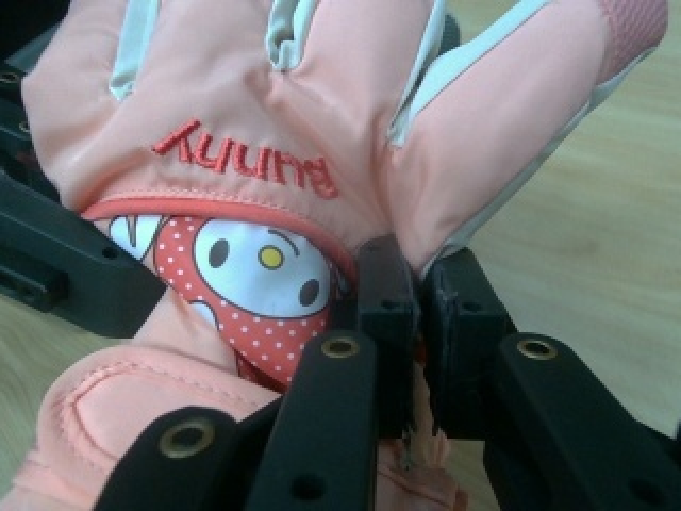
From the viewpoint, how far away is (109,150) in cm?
9.1

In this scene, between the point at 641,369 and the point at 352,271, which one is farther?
the point at 641,369

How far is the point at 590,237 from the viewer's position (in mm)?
234

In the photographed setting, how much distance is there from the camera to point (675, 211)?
0.228 metres

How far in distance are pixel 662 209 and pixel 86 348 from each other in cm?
34.1

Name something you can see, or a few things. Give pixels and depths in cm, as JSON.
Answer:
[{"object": "glove", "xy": [235, 107], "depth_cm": 9.3}]

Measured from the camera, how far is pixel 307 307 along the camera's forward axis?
93mm

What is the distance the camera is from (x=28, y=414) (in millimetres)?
277

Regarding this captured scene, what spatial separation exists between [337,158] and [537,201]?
19.6cm

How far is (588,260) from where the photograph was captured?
0.745ft

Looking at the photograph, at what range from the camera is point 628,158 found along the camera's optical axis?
255 millimetres

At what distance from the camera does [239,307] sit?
0.090 metres

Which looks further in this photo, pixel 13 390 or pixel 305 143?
pixel 13 390

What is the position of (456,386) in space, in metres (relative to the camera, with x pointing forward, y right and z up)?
(0.079, 0.020, -0.023)

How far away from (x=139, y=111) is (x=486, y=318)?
76 mm

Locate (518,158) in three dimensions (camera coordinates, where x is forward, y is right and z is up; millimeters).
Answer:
(90, 35, 19)

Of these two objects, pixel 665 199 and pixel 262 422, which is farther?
pixel 665 199

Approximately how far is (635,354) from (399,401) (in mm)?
168
